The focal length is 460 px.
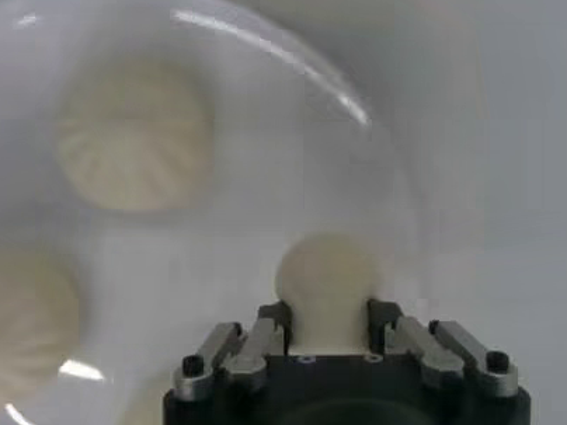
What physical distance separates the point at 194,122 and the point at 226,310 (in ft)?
0.362

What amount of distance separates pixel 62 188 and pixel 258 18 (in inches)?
5.58

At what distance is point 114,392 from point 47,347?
0.048 m

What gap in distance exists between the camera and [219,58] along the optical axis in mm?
258

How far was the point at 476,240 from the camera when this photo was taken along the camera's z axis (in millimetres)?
305

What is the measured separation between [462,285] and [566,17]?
0.203 meters

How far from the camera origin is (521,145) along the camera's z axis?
1.012 ft

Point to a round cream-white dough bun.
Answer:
[330, 284]

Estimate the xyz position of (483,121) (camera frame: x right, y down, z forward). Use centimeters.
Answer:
(13.5, -6.1, 30.2)

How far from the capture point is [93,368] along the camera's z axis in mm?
264

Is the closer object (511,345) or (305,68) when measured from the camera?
(305,68)

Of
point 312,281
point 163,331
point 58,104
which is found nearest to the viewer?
point 312,281

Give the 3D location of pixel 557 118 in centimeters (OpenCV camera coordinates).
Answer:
(19.3, -6.6, 31.3)

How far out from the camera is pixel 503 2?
302 mm

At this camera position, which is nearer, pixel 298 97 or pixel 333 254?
pixel 333 254

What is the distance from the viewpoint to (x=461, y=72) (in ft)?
0.979

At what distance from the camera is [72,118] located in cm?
25.0

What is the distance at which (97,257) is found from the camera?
261 mm
